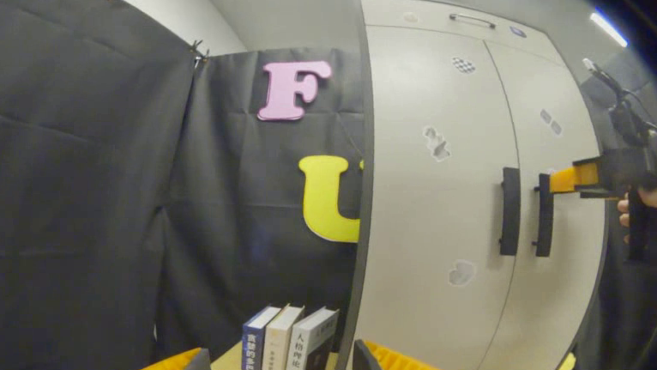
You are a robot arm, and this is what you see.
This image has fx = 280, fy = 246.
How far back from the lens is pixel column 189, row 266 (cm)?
It's roughly 87.2 cm from the lens.
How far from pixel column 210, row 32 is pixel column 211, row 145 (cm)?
Somewhere around 142.6 cm.
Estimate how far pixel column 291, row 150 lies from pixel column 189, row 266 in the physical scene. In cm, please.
Looks like 61.5 cm.
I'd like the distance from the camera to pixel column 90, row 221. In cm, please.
Maybe 58.7 cm.
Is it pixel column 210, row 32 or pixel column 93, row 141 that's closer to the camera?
pixel column 93, row 141
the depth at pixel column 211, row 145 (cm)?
It's roughly 97.0 cm from the lens.
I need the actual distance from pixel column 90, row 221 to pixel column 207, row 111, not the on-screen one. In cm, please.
About 66.1 cm apart.
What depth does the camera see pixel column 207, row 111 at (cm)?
Roughly 100.3 cm.
